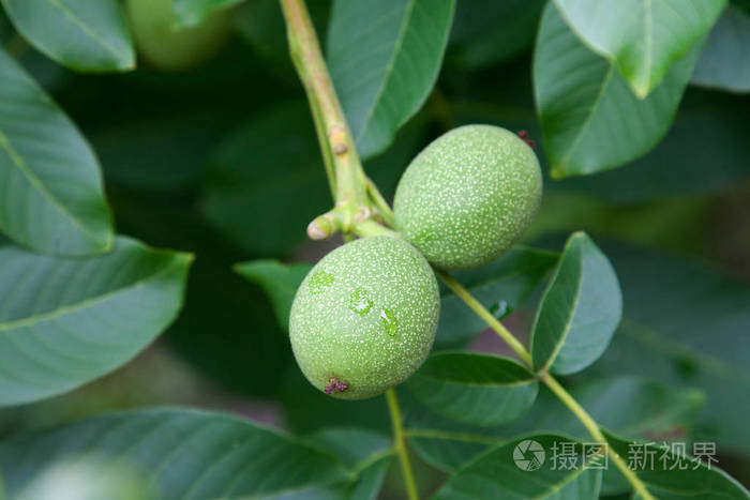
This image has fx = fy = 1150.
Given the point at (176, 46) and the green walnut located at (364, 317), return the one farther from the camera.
The point at (176, 46)
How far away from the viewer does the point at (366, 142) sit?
36.4 cm
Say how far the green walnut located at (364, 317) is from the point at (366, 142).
8.3 cm
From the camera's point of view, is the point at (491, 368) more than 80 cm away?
Nope
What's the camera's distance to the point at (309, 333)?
30.4 cm
